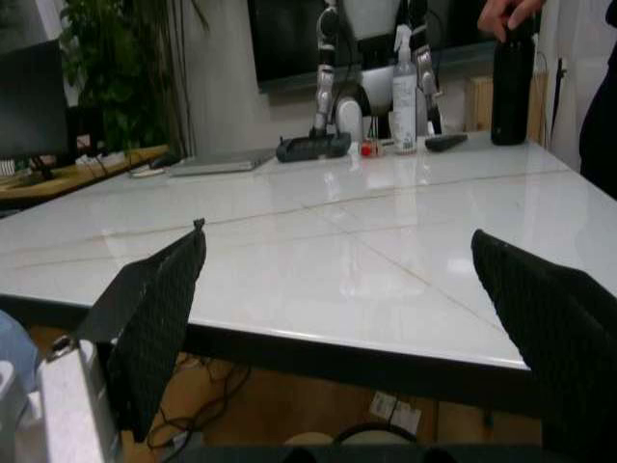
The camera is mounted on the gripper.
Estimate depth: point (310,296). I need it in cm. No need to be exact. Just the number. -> 33
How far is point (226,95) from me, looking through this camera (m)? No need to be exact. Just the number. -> 2.90
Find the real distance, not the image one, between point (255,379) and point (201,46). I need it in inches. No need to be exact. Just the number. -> 94
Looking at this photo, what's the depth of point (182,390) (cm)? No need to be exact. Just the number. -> 144
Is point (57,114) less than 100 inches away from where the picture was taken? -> Yes
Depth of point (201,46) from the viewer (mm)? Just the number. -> 2850
